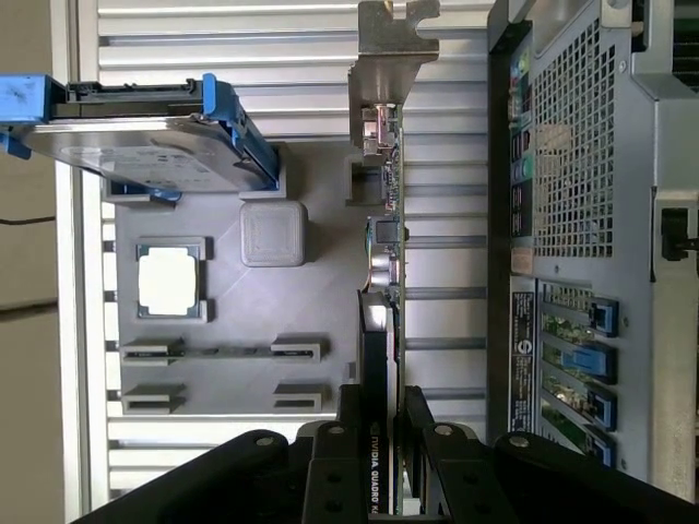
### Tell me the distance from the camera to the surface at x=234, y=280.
33 cm

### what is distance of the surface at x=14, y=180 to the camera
117 cm

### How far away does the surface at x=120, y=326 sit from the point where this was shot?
33 cm

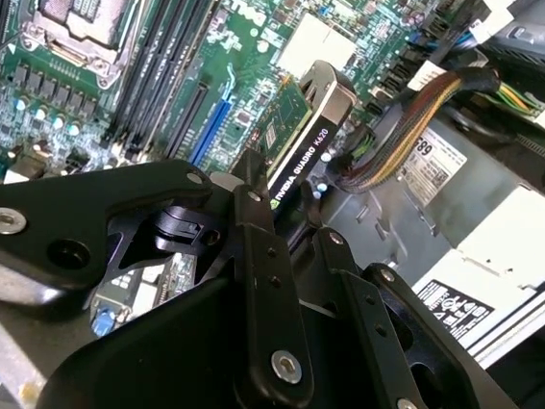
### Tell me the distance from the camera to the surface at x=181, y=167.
11 cm

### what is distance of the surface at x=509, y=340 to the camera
24 cm

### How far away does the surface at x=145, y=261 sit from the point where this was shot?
10 cm

